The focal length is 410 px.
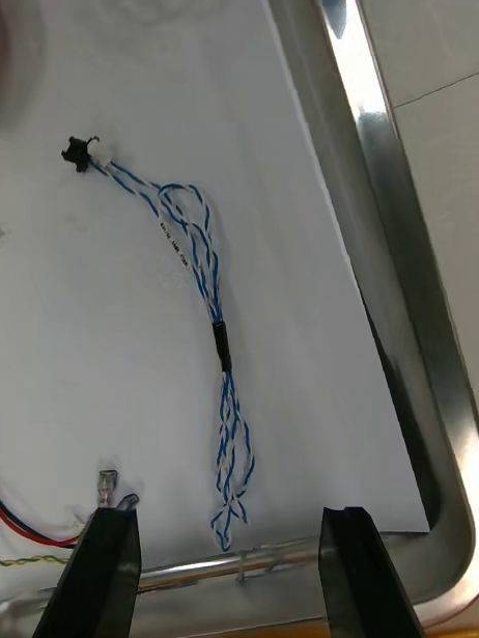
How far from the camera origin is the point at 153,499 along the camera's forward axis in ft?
0.587

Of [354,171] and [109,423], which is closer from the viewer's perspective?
[354,171]

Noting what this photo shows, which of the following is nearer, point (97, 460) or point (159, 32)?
point (159, 32)

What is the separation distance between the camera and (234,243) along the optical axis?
157mm

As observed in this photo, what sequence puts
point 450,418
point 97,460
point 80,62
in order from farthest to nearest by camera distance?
point 97,460 → point 80,62 → point 450,418

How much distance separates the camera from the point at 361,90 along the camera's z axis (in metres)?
0.117

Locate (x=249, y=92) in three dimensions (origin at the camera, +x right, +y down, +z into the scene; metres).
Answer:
(0.004, -0.082, 0.147)

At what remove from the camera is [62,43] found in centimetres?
15.4

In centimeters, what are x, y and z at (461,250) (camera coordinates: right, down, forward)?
(8.1, -2.5, 15.0)

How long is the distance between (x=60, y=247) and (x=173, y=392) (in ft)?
0.249

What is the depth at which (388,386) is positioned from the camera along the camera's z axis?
15.5 centimetres

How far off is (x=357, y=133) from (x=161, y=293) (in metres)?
0.090

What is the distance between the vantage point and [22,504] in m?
0.189

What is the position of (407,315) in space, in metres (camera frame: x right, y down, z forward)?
(0.052, -0.001, 0.128)

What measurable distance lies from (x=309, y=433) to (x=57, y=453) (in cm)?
11.3

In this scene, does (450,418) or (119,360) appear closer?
(450,418)

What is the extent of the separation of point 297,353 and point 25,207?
125 millimetres

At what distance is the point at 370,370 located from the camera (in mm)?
156

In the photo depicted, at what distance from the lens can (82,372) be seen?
0.570ft

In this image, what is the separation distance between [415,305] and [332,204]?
0.048 metres

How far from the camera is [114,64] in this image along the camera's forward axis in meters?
0.152

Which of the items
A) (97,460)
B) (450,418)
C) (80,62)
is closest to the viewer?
(450,418)

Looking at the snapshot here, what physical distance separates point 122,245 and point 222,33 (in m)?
0.085
